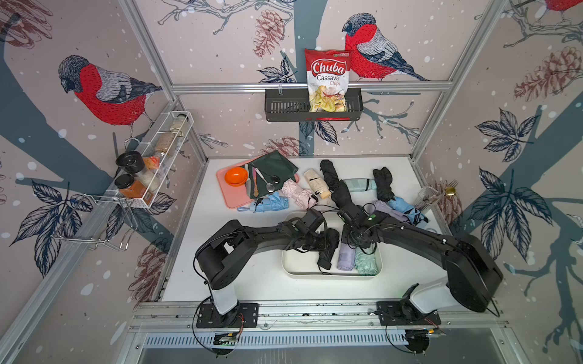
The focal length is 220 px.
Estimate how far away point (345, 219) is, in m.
0.712
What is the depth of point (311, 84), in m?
0.868
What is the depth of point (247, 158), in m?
1.247
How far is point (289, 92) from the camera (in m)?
0.943
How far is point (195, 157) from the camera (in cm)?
121.4
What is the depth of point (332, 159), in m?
1.223
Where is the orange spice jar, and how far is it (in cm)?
(137, 189), 62.8 cm
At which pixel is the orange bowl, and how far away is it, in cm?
(235, 176), 109.0 cm
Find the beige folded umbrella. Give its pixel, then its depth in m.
(315, 183), 1.067 m
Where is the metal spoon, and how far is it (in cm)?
(270, 187), 110.0 cm
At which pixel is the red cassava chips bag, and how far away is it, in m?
(328, 80), 0.840 m
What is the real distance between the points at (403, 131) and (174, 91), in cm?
112.3
